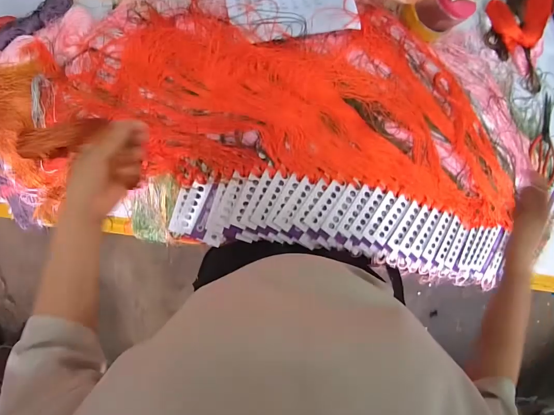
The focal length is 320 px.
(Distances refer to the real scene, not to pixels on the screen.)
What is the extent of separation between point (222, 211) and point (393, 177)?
307mm

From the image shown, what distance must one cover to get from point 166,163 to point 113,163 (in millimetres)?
218

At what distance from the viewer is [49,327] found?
28.0 centimetres

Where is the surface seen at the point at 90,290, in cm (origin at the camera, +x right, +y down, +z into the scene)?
(-23.4, 10.3, 34.4)

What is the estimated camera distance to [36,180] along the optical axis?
569 mm

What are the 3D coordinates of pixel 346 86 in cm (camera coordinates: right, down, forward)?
(12.3, -20.4, 50.5)

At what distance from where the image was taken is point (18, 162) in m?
0.510

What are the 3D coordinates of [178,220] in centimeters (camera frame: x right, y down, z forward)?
(-17.8, 2.2, 56.1)

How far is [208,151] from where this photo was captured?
21.11 inches

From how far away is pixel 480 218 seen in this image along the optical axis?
0.546m

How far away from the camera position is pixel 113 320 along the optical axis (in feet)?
4.901

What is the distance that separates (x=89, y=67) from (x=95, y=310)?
45.3cm

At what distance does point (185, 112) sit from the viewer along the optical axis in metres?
0.538

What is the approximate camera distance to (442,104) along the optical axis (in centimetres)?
49.9

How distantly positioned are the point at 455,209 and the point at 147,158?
0.594m

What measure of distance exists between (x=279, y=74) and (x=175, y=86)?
0.607 feet

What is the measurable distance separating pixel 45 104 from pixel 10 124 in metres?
0.084

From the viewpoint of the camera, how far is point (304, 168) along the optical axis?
0.542 m
